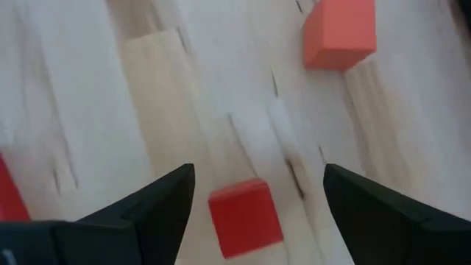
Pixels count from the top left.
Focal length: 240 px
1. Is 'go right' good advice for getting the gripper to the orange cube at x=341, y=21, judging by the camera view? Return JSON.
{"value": "yes"}
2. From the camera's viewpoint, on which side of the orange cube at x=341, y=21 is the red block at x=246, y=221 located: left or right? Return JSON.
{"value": "left"}
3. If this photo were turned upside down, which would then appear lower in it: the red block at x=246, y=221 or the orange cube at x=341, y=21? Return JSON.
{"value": "the orange cube"}
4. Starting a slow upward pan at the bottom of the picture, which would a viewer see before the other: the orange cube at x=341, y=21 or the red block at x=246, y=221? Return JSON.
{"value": "the red block"}
